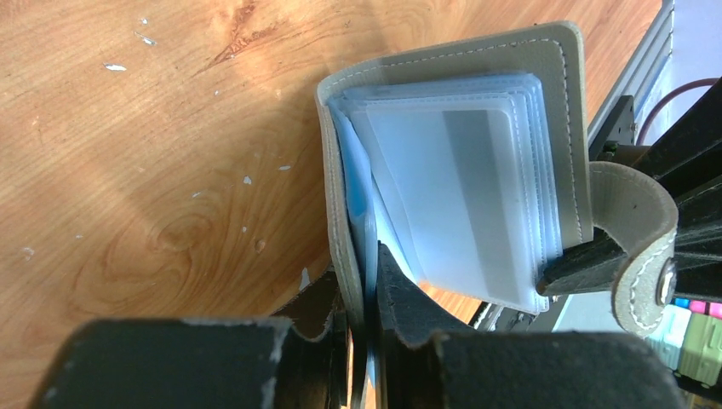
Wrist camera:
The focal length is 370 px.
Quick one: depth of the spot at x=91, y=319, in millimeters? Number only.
96
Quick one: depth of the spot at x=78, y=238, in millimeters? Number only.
92
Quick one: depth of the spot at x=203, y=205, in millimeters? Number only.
111
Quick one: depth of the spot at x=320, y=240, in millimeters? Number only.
144
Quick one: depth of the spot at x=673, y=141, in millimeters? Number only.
113
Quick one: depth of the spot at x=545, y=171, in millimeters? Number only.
112
